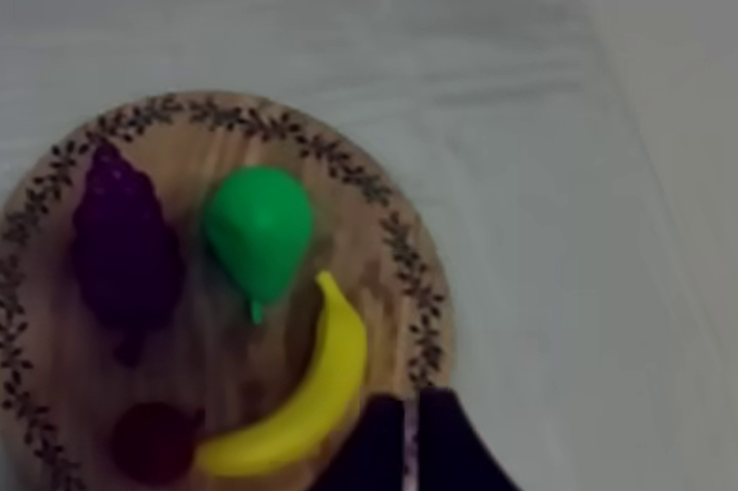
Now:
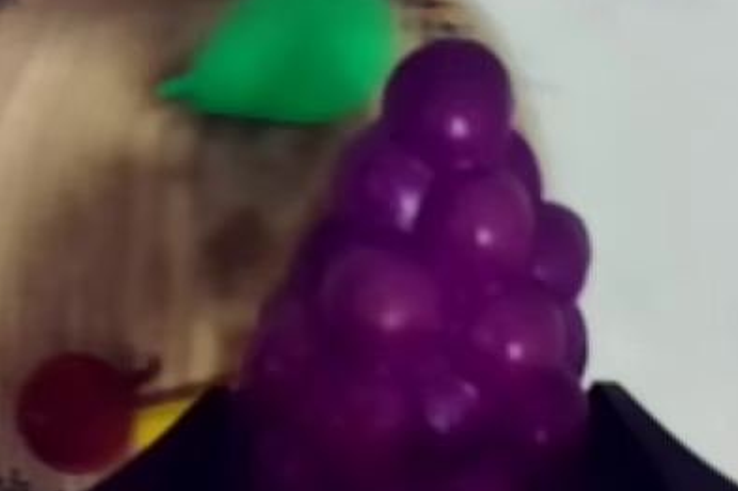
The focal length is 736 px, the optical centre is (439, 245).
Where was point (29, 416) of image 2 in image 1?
[114, 450]
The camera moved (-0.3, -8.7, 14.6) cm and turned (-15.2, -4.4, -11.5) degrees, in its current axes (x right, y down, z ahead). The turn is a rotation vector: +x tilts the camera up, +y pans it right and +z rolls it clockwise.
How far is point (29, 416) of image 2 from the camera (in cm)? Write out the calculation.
In image 1: (114, 450)
Lens distortion: too large to triangulate
Depth by eye: about 24.1 cm
